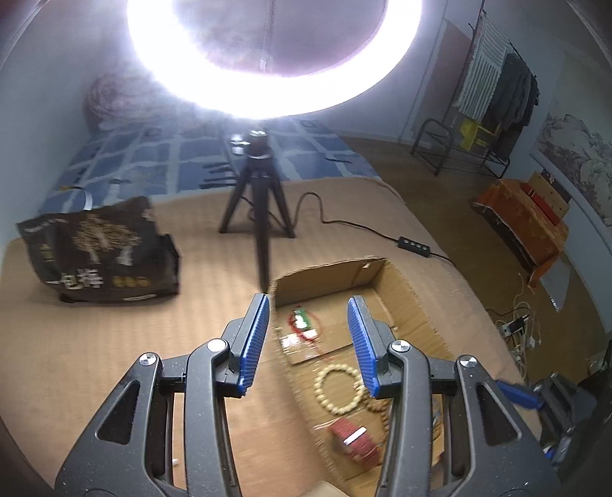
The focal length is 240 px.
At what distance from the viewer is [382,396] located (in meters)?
0.064

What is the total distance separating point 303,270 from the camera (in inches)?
10.40

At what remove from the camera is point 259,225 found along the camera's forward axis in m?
0.275

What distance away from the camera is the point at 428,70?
1377 millimetres

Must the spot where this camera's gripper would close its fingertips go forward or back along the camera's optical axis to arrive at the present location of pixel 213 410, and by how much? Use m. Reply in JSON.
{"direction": "back", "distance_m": 0.083}

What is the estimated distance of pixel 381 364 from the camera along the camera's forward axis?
0.071 m

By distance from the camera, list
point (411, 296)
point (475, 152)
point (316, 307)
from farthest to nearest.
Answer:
point (475, 152)
point (316, 307)
point (411, 296)

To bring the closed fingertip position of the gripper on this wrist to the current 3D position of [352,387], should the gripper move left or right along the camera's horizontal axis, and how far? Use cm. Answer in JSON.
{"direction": "right", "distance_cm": 5.4}

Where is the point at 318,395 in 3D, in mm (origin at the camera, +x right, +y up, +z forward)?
(12, -170, 221)

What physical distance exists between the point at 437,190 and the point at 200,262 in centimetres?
154.2

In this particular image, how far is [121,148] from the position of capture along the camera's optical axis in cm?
53.2

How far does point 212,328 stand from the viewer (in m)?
0.258

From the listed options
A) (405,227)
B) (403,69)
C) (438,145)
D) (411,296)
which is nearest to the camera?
(411,296)

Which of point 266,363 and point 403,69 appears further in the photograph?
point 403,69

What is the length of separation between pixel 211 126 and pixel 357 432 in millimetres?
870

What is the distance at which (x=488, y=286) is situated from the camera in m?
0.864

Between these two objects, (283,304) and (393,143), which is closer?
(283,304)

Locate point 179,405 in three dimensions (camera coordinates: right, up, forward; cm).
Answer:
(-13.9, -17.9, 18.3)

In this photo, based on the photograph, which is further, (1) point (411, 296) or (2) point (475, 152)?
(2) point (475, 152)

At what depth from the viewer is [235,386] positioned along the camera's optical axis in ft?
0.210

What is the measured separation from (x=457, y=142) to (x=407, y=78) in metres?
0.681

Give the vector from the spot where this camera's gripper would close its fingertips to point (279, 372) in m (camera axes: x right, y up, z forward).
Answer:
(-0.031, -0.115, 0.107)

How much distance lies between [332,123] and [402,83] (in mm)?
702

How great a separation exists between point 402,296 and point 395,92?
72.62 inches

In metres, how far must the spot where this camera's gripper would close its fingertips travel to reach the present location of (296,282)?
0.143

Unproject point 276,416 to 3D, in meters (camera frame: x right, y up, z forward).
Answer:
(-0.033, -0.189, 0.200)

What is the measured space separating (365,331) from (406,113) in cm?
213.4
